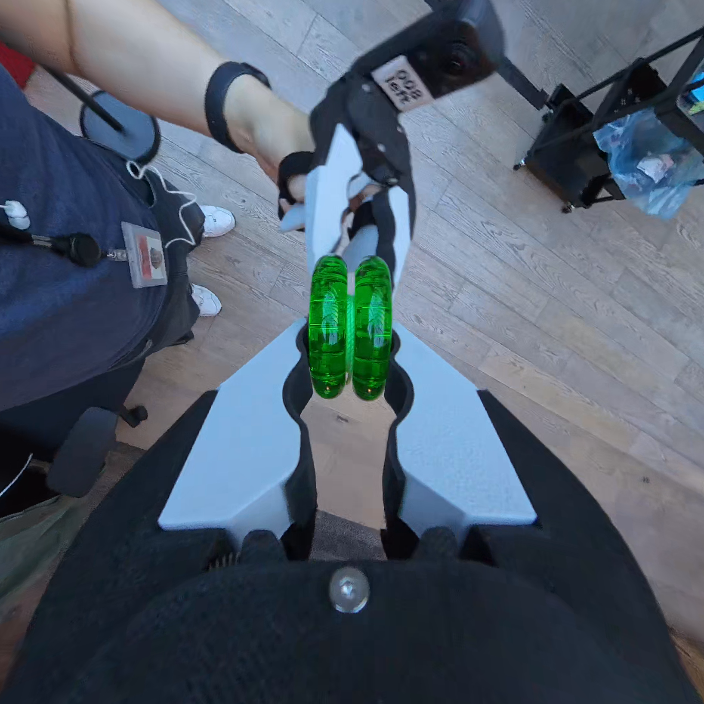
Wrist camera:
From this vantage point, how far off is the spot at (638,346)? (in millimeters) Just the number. 1900
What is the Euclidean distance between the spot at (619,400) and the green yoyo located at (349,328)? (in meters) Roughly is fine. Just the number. 2.42
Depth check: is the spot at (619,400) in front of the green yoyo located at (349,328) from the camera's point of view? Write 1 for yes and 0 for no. 0
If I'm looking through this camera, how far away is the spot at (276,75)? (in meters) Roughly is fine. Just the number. 1.26
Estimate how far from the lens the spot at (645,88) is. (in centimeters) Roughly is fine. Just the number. 114
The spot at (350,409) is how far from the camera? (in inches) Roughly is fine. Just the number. 65
